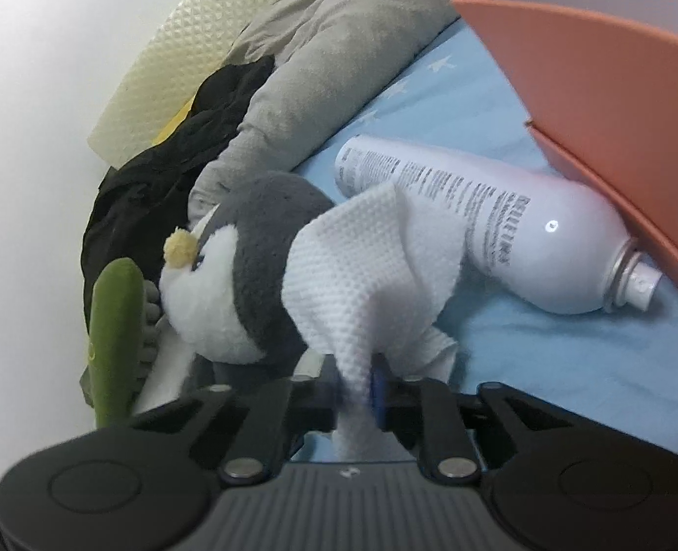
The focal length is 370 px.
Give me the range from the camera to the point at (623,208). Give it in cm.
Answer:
11.8 cm
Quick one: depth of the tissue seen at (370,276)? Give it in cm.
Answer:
14.1 cm
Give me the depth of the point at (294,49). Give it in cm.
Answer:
58.8 cm
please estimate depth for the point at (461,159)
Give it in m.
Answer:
0.177 m
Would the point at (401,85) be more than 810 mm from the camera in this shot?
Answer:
no
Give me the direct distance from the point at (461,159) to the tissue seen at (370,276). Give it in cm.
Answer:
8.7 cm
